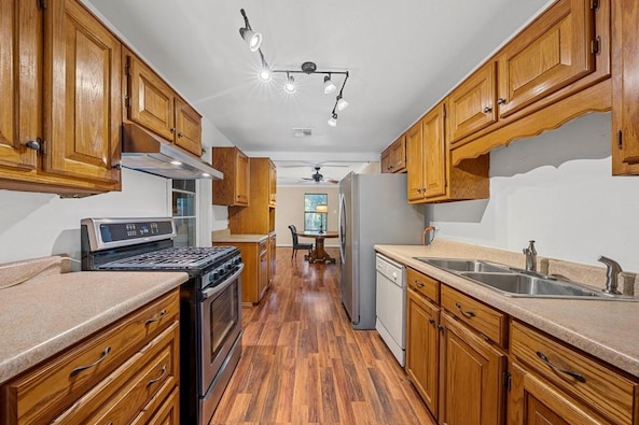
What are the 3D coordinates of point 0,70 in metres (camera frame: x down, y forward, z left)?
(-0.45, 0.82, 1.01)

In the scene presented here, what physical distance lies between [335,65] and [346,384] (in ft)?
7.68

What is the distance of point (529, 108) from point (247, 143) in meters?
3.55

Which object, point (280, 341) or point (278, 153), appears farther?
point (278, 153)

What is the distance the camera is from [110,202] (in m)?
1.73

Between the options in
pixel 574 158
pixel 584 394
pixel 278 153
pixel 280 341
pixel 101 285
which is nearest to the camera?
pixel 584 394

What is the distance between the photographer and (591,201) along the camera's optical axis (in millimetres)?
1428

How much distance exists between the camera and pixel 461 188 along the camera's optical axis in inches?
85.8

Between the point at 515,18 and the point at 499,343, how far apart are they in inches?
65.0

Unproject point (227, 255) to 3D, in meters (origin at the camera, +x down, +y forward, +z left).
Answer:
(0.32, 1.97, 0.69)

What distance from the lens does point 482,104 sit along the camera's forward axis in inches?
67.7

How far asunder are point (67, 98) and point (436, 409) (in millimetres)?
2396

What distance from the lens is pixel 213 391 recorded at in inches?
63.9

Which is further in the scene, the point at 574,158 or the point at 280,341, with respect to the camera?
the point at 280,341

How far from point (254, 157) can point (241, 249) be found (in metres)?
1.61

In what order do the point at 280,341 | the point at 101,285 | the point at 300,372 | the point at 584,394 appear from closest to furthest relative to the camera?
the point at 584,394 → the point at 101,285 → the point at 300,372 → the point at 280,341

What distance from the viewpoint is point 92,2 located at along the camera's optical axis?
1356 millimetres

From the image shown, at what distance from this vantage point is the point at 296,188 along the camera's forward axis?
9.84 m

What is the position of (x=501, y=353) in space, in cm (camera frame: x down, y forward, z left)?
(56, 110, -72)

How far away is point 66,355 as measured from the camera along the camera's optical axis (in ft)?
2.31

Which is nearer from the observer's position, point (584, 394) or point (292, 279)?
point (584, 394)

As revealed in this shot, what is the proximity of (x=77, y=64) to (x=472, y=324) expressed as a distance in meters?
2.10

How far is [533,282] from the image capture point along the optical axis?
155 centimetres
